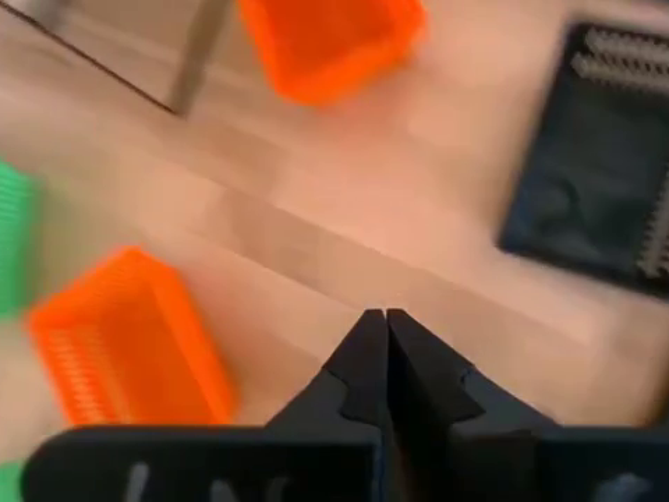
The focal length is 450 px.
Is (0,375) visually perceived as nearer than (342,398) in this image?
No

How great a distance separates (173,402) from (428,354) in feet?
1.156

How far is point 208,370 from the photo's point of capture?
32.4cm

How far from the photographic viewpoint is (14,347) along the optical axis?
423mm

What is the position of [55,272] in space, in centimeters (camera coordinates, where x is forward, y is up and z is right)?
(41.8, -2.0, -26.1)

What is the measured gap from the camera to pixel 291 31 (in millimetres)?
377

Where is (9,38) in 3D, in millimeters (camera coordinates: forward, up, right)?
(448, 214, -327)

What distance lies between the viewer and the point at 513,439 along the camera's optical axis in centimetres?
4.3

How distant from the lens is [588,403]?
315mm

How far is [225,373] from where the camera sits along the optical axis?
373mm

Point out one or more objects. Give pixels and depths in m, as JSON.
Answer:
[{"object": "orange basket", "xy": [134, 342], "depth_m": 0.387}]

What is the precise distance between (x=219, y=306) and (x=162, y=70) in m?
0.221

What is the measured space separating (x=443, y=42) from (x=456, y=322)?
0.221 metres

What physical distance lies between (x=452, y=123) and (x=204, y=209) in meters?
0.219

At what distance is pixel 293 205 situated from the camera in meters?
0.372

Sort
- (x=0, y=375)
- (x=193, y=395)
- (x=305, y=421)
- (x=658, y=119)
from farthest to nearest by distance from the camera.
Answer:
(x=0, y=375), (x=193, y=395), (x=658, y=119), (x=305, y=421)

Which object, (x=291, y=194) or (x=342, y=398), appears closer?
(x=342, y=398)

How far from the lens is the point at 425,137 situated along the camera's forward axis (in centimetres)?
35.2
